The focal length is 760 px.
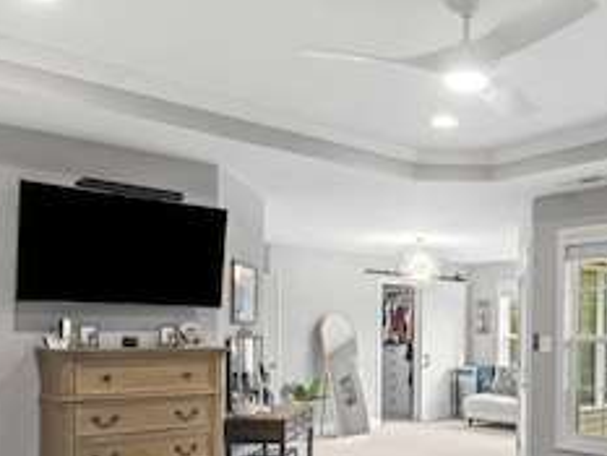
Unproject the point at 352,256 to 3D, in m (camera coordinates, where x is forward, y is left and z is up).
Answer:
(10.13, -0.70, -0.40)

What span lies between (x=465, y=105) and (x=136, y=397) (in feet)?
7.76

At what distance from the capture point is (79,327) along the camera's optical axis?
15.1 ft

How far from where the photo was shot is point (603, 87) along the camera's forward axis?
3747 millimetres

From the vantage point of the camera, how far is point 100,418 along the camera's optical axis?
4169mm

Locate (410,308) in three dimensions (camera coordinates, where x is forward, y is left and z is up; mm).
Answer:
(10634, -1527, -1148)

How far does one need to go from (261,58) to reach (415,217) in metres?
3.59

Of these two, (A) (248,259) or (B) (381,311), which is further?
(B) (381,311)

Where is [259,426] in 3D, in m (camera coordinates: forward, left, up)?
(5.20, 0.27, -1.34)

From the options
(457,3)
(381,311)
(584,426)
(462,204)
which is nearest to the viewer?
(457,3)

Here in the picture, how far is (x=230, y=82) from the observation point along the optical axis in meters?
4.14

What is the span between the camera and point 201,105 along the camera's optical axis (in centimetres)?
442

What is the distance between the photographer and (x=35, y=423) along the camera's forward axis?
4.43m

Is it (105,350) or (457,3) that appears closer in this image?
(457,3)

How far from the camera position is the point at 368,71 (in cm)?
380

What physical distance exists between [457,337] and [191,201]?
259 inches

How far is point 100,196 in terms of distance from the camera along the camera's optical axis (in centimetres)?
461

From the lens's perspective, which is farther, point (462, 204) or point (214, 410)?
point (462, 204)

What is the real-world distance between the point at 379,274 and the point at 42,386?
629cm

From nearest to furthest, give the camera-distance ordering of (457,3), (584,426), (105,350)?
(457,3)
(105,350)
(584,426)

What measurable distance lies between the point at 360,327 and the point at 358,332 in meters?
0.10

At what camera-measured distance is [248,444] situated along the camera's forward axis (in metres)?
5.45

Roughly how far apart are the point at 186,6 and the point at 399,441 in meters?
6.41
